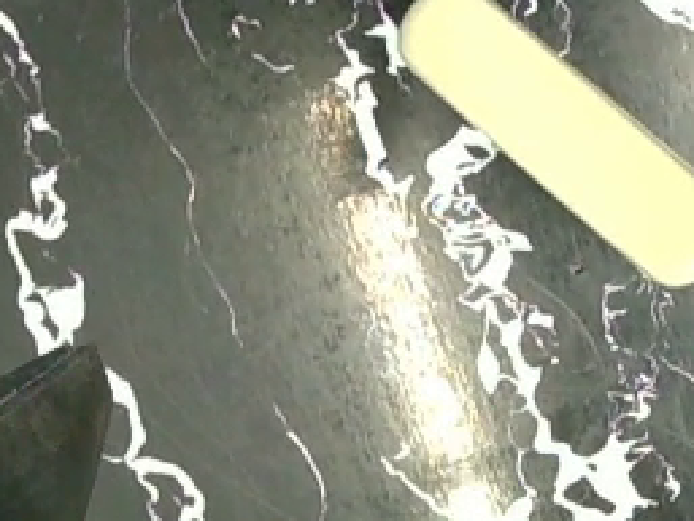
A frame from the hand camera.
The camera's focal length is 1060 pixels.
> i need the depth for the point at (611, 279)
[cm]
Approximately 32.4cm.
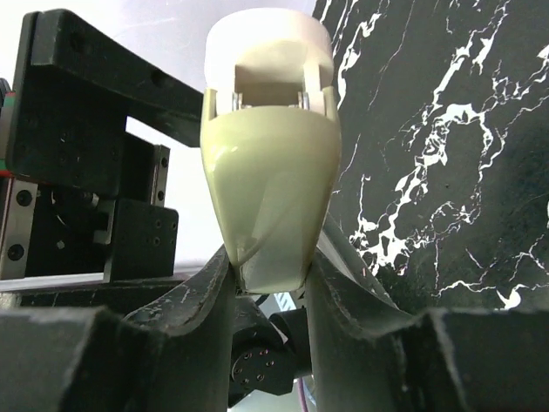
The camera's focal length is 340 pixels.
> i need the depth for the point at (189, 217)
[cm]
Approximately 59.8cm.
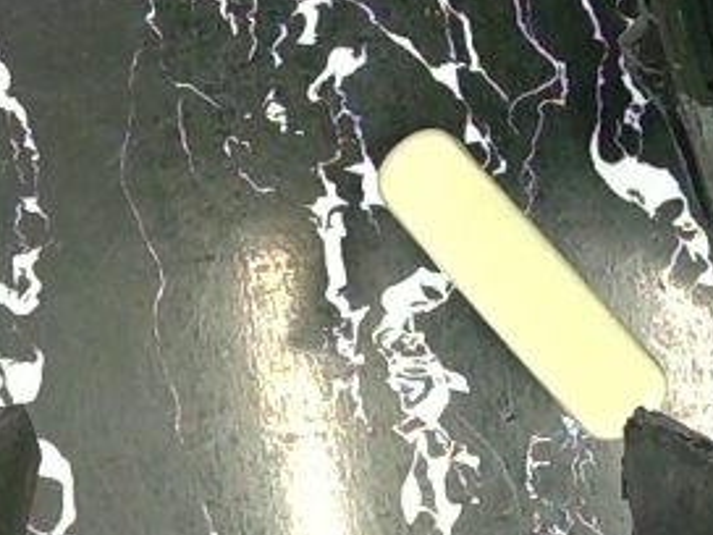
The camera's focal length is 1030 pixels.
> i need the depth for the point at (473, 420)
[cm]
Approximately 33.8cm.
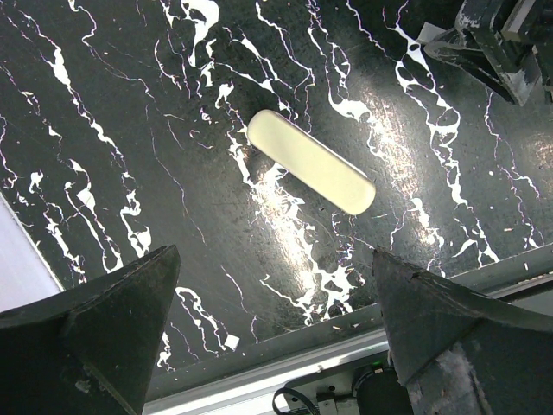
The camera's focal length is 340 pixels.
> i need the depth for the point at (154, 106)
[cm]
Approximately 27.9cm.
